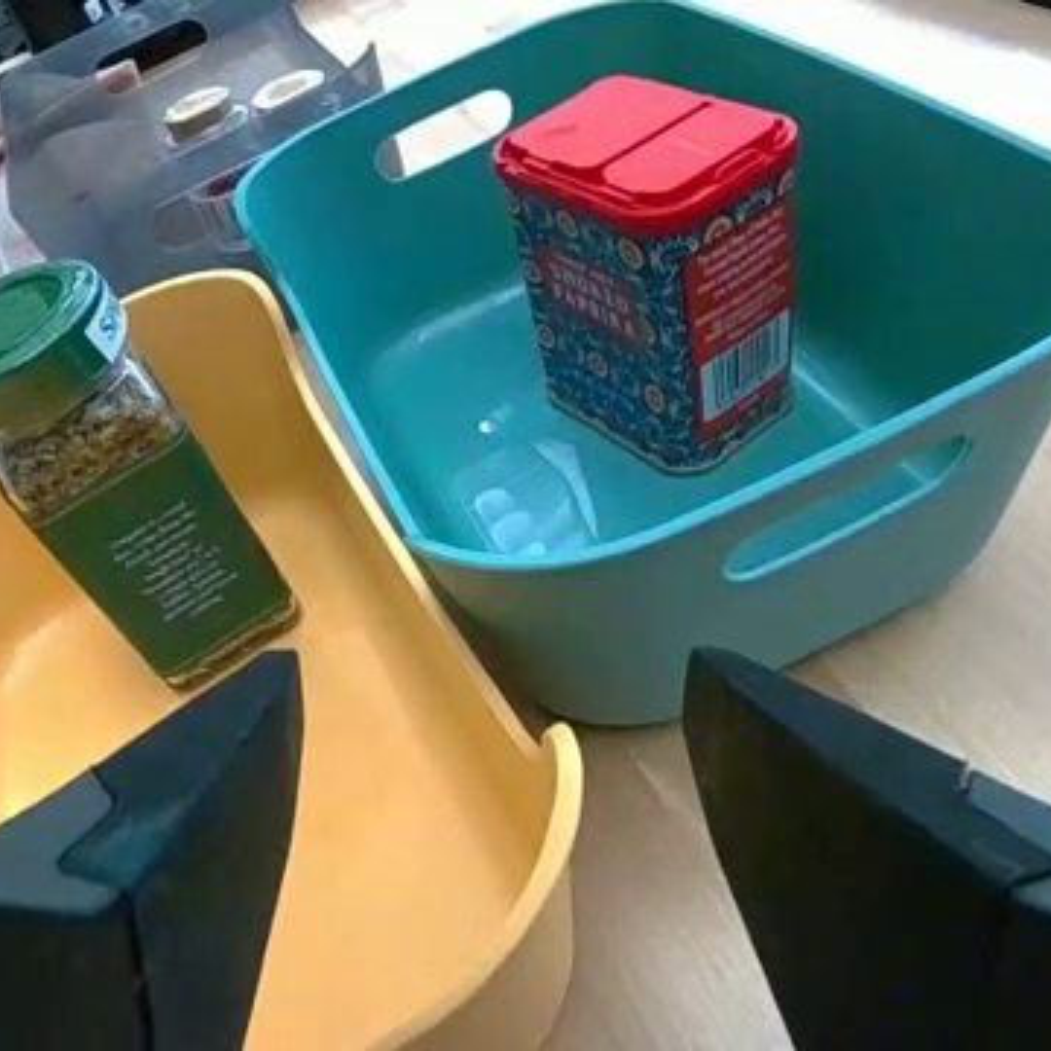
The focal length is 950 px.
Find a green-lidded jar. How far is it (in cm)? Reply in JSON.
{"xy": [33, 375], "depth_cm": 19.0}
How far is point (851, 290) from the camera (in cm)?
24.5
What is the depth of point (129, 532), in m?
0.220
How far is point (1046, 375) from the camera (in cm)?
15.5
